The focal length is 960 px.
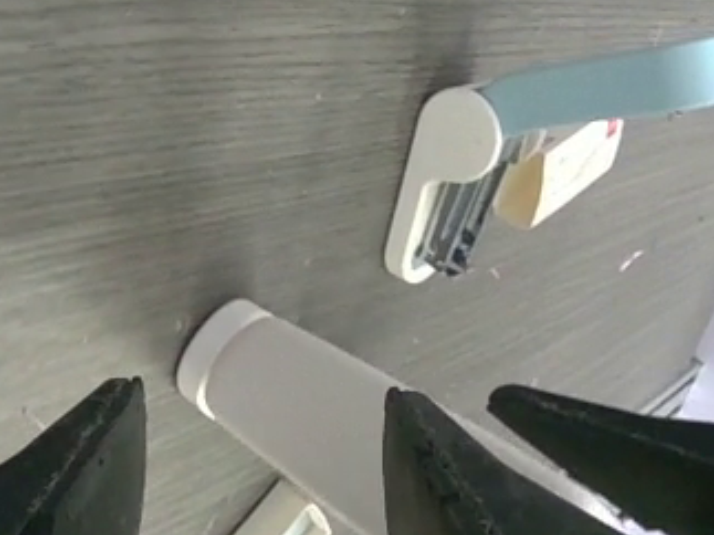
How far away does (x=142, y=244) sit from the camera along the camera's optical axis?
0.658ft

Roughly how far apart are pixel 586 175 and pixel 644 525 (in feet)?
0.419

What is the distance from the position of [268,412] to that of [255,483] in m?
0.079

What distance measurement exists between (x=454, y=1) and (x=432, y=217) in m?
0.061

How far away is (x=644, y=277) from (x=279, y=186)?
36.8 centimetres

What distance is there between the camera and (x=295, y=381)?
0.721ft

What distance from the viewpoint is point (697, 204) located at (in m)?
0.569

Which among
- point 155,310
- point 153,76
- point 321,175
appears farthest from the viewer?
point 321,175

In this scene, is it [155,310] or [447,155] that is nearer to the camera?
[155,310]

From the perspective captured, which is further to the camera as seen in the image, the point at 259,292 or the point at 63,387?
the point at 259,292

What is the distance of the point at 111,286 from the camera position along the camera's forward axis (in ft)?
0.651

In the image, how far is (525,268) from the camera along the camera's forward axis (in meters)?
0.390

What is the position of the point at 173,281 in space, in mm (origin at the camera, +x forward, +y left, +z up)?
(214, 42, -3)

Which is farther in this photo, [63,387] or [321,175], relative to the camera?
[321,175]

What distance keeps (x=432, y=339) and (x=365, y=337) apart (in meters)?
0.051

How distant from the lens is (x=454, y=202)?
0.275 metres

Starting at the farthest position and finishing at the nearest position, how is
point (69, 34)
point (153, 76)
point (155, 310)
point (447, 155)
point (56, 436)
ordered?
point (447, 155), point (155, 310), point (153, 76), point (69, 34), point (56, 436)

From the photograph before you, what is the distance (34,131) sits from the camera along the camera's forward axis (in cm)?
16.4

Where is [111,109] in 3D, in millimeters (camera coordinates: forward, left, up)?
(177, 46, 30)

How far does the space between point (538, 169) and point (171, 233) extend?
150mm

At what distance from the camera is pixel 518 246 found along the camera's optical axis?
1.223ft

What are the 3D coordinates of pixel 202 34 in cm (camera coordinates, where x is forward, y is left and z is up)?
(18.7, 3.1, 4.6)

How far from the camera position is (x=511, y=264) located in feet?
1.237
